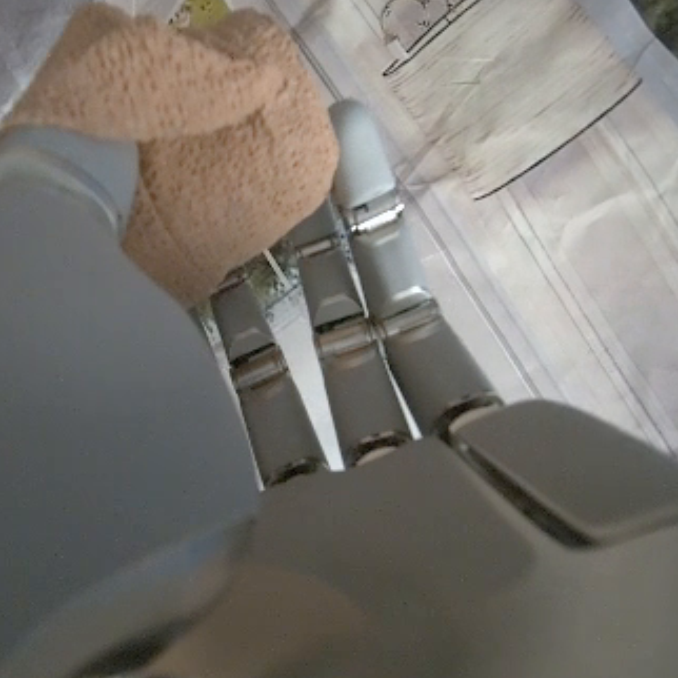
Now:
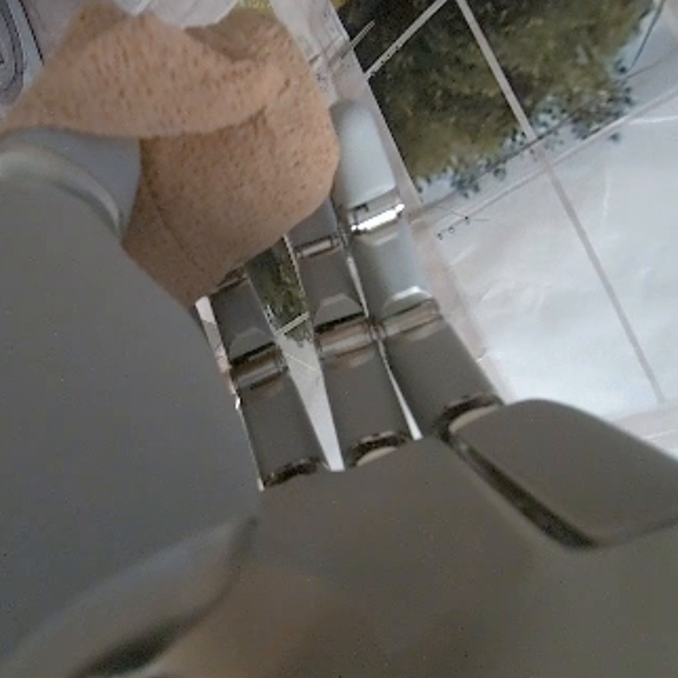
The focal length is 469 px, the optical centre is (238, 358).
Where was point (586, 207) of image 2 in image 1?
hidden
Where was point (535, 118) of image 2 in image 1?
[289, 271]
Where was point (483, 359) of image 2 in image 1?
hidden
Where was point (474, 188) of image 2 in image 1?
hidden
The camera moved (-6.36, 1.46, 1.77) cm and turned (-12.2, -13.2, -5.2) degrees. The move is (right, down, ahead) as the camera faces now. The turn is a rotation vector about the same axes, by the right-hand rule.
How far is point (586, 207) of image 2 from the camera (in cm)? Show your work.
In image 1: hidden, so can't triangulate
Depth by eye ≈ 29.0 cm
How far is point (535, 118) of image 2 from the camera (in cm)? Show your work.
In image 1: (289, 271)
Lens distortion: small, but non-square pixels can throw off triangulation
Depth by eye ≈ 29.7 cm
